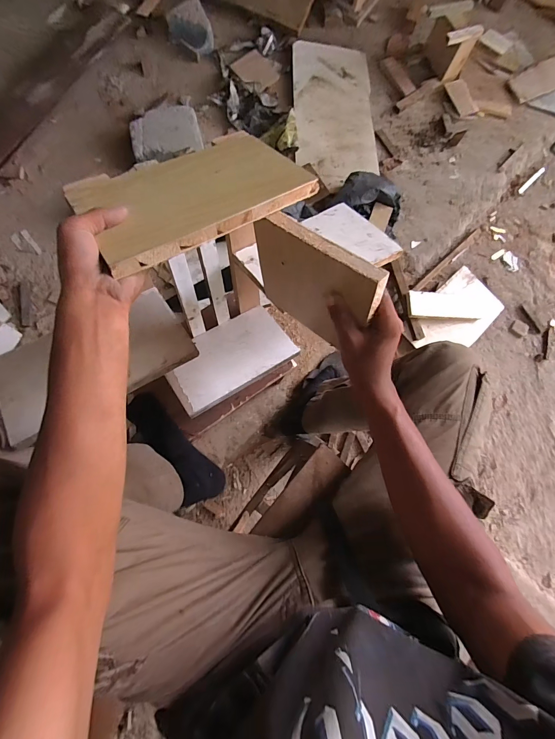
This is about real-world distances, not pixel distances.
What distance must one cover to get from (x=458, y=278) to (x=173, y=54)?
119.6 centimetres

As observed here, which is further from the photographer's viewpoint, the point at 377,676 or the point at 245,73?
the point at 245,73

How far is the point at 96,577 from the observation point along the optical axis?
0.285m

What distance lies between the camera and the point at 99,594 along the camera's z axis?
0.286 metres

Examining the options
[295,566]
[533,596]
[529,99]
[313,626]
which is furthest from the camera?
[529,99]

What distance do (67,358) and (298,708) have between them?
0.326 metres

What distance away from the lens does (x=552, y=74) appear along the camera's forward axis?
3.872 ft

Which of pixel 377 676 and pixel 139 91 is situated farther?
pixel 139 91

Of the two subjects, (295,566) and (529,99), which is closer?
(295,566)

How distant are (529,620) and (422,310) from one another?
85.4 cm

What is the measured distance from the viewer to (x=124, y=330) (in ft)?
1.082

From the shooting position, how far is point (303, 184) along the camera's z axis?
0.389 metres

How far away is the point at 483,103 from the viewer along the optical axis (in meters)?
1.161

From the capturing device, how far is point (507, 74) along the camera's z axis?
1196mm

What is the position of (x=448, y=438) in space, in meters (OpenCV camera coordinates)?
(0.243, 0.098, 0.476)

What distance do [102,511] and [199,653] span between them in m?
0.192

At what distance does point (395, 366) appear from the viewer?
0.575 m

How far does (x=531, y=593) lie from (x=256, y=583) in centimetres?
98.0

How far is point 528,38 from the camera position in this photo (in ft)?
4.430

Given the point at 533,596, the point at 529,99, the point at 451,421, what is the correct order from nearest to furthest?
the point at 451,421 < the point at 533,596 < the point at 529,99

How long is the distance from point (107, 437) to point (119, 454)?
23mm

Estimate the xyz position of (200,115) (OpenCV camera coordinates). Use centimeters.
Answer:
(-24.3, -80.1, 105.5)

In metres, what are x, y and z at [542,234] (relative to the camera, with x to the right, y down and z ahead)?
(0.906, -0.462, 1.142)
